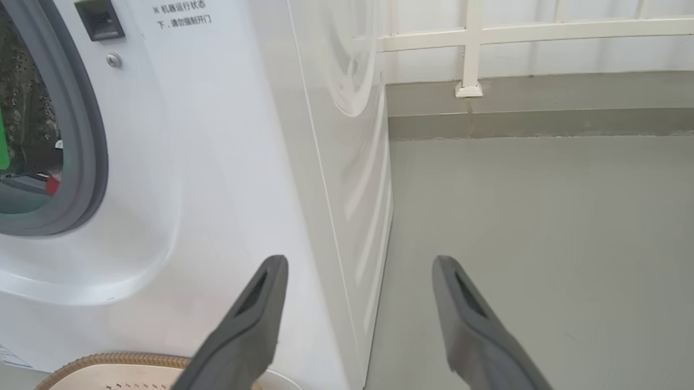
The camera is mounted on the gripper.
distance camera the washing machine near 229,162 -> 0.207 m
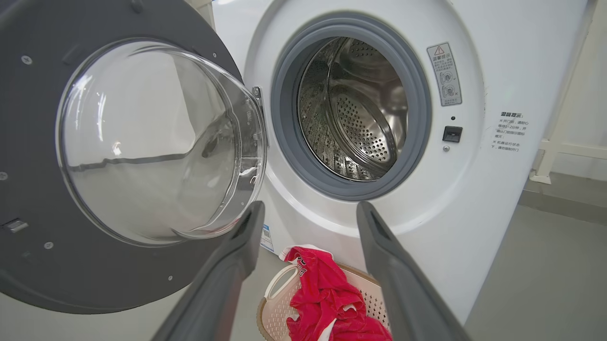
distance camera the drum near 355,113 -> 0.737 m
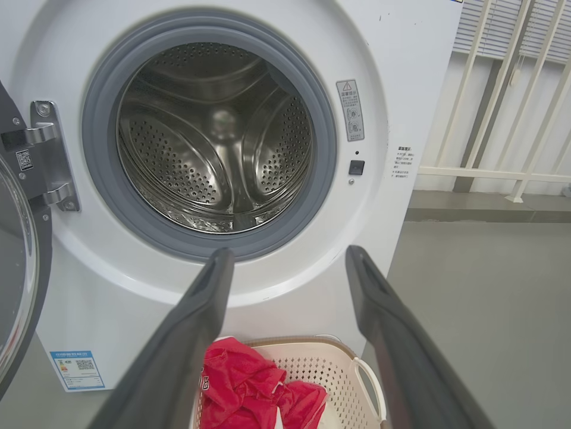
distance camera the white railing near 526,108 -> 1.328 m
